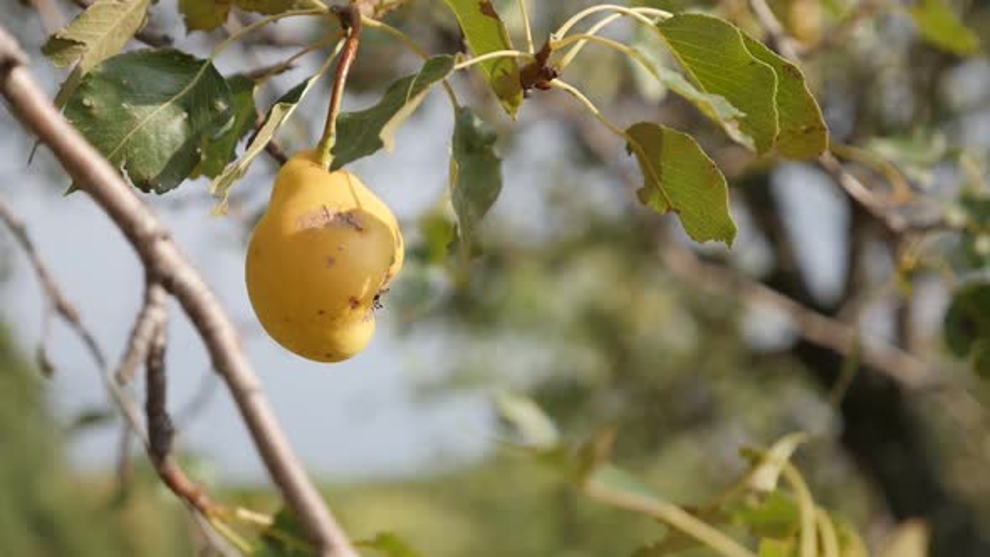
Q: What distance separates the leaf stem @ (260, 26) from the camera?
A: Somewhere near 0.632 metres.
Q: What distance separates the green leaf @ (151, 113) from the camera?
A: Somewhere near 0.617 metres.
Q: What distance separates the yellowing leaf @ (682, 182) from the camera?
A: Somewhere near 0.634 metres.
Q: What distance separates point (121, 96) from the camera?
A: Somewhere near 0.613 metres.
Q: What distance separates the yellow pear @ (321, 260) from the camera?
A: Somewhere near 0.579 metres.
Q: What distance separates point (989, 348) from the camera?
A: Somewhere near 0.872 metres.
